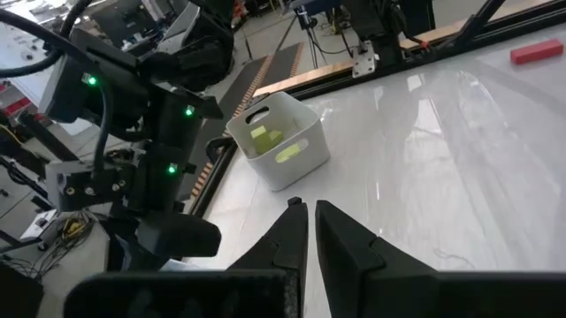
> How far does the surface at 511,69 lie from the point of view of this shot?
0.465 metres
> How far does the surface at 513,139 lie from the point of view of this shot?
0.362 metres
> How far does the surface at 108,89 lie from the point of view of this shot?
0.229 metres
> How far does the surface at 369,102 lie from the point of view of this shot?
0.577 metres
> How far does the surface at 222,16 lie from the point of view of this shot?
0.306 metres
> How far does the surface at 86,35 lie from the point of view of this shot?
0.232 metres
